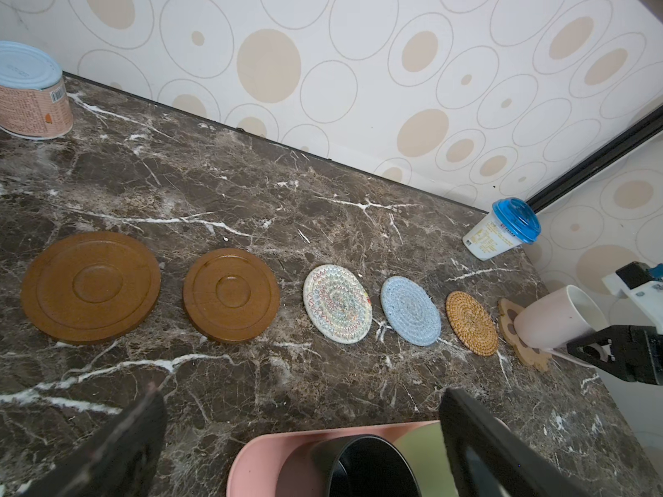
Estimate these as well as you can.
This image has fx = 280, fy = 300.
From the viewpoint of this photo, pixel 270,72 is 46 cm away.
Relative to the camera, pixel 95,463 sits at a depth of 6 cm.
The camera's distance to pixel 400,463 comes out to 21 cm.
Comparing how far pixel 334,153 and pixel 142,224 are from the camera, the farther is pixel 334,153.
